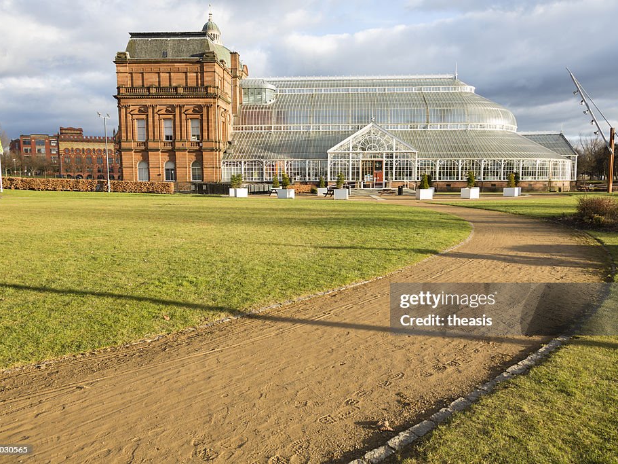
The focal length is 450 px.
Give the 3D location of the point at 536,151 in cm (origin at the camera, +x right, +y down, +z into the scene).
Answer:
(2833, -1003, 5464)

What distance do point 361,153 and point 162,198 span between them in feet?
81.4

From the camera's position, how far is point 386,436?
3682 mm

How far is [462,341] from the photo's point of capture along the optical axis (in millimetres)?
5774

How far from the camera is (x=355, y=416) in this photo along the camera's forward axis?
398 cm

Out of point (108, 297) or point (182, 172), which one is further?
point (182, 172)

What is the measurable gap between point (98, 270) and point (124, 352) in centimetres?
437

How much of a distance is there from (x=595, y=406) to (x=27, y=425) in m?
4.97

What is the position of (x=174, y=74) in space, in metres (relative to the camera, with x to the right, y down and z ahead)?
(-16.67, -19.48, 55.78)

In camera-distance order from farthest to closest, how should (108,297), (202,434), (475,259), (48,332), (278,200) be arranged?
(278,200) → (475,259) → (108,297) → (48,332) → (202,434)

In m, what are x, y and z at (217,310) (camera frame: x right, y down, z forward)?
(-1.40, 1.20, 6.90)

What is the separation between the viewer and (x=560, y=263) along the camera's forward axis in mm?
10226

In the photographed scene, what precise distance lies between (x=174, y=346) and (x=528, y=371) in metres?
4.13

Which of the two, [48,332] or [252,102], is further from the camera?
[252,102]

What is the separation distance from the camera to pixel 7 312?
6663 millimetres

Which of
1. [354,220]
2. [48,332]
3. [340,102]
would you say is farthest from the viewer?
[340,102]

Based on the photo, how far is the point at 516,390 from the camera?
423cm

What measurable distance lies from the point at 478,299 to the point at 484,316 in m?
0.93

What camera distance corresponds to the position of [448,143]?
5596 cm

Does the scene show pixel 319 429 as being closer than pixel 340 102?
Yes

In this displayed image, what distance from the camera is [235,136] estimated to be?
203 ft

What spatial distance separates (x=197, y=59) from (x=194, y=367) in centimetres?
5593

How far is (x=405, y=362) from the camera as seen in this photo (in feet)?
16.8
